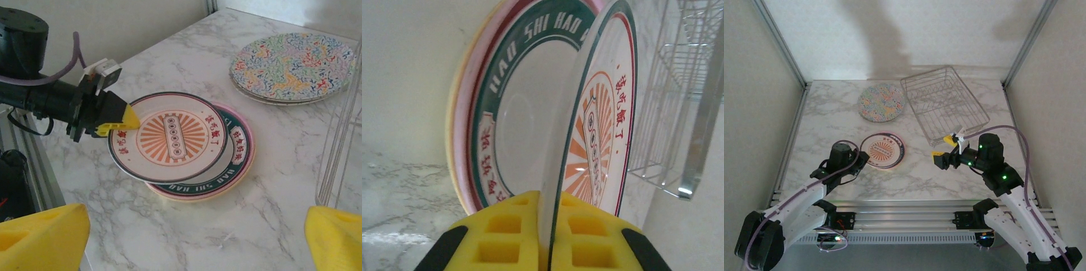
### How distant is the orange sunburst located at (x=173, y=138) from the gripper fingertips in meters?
0.291

